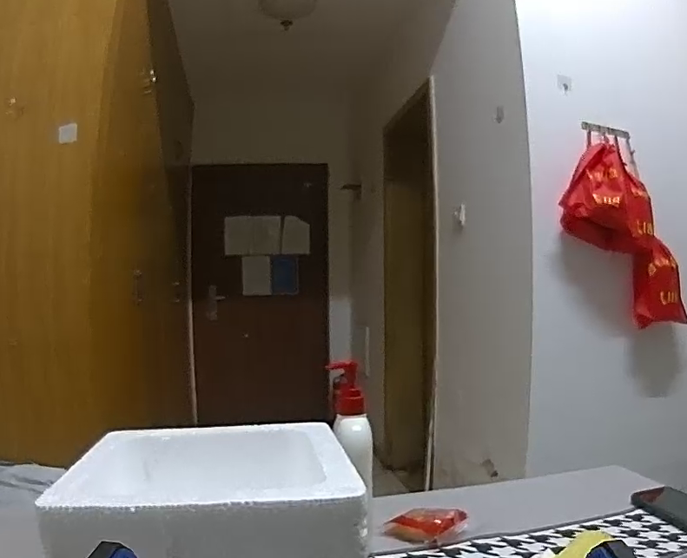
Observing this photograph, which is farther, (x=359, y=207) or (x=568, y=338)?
(x=359, y=207)

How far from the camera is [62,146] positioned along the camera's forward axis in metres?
1.401

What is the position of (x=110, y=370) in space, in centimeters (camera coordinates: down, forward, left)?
(26.9, 158.7, 74.9)

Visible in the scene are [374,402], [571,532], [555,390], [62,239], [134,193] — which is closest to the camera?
[571,532]

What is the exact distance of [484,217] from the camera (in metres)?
1.862

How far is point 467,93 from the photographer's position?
199.0 centimetres

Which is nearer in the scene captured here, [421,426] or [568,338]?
[568,338]

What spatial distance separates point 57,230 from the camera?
139.0 centimetres

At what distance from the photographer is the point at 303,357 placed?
13.260 ft

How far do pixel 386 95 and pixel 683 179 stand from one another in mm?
1907

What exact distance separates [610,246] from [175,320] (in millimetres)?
2552

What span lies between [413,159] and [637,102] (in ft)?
4.683

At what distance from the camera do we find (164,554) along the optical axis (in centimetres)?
23.2

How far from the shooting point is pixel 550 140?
5.116 feet

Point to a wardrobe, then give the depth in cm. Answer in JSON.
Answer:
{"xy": [53, 175], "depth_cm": 139.3}

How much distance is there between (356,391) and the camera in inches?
20.26

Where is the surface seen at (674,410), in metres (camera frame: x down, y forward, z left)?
(0.417, 1.610, -1.186)

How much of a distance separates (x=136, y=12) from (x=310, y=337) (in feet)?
9.175
